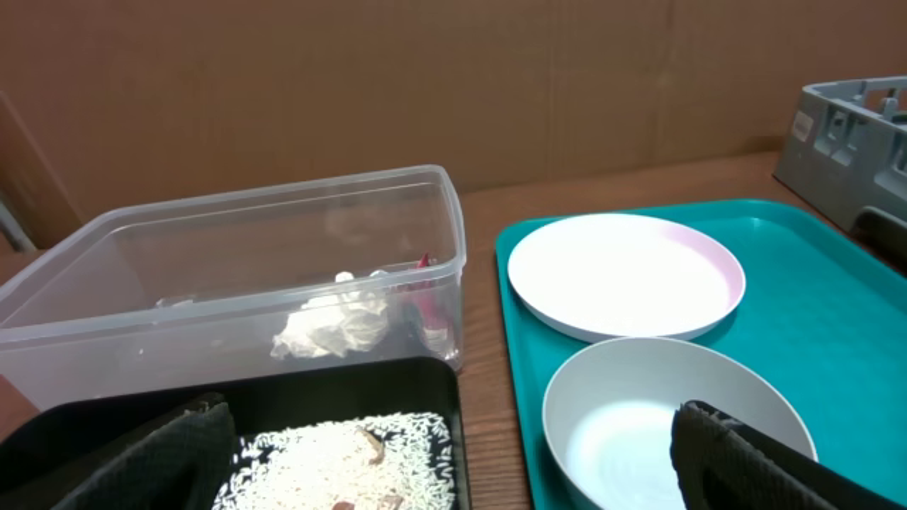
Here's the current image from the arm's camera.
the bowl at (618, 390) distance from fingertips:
20.6 cm.
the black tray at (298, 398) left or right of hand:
Left.
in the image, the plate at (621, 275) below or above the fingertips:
Above.
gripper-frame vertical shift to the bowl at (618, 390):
11.8 cm down.
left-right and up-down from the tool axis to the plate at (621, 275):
14.6 cm to the right, then 12.0 cm down.
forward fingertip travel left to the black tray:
14.8 cm.
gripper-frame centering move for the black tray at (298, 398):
9.8 cm to the left, then 13.5 cm down.
